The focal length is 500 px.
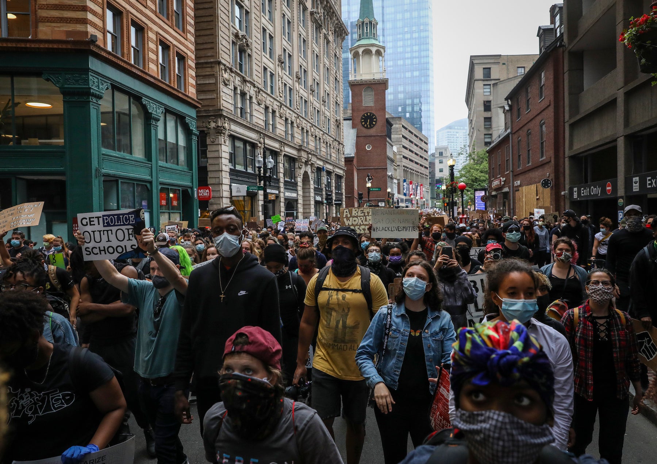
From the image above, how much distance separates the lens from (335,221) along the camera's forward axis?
34719 mm

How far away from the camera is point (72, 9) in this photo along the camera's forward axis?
19.4 meters

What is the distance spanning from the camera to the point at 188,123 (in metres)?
29.3

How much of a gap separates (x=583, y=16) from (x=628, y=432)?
956 inches

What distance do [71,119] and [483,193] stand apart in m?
23.7

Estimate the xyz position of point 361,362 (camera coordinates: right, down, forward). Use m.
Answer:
(0.24, 0.98, 3.78)

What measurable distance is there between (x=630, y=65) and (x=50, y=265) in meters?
20.8

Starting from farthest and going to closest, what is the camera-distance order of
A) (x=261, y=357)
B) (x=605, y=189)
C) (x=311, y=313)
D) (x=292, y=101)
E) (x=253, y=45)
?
(x=292, y=101) > (x=253, y=45) > (x=605, y=189) > (x=311, y=313) > (x=261, y=357)

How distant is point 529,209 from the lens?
35.6 m

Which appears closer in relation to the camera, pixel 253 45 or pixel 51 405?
pixel 51 405

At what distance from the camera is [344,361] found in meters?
4.73

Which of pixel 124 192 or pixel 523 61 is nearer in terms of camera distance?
pixel 124 192

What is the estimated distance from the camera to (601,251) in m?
12.7

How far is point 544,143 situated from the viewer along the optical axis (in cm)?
3152

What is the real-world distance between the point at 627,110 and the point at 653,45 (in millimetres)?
13443

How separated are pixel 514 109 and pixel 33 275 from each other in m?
40.6

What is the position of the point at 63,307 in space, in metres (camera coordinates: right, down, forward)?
(-2.95, 0.84, 5.61)

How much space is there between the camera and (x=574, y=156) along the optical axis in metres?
27.1

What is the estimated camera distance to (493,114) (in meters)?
68.1

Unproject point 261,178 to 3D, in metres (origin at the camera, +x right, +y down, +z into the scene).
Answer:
(-3.57, -2.84, 26.70)

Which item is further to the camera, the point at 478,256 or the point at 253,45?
the point at 253,45

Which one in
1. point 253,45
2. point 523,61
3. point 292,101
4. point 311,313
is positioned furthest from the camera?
point 523,61

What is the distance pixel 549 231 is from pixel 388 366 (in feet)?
50.9
